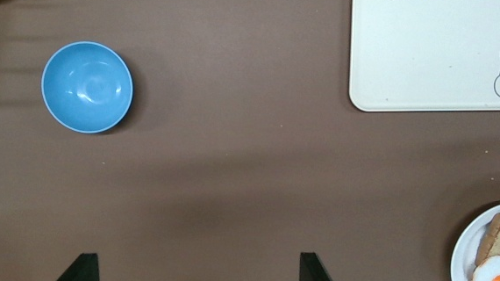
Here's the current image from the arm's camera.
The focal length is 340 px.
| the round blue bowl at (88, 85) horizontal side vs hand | left |
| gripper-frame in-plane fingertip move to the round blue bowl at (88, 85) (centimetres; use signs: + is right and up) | [-20.2, 10.1] |
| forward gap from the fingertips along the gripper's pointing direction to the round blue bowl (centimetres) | 38.1 |
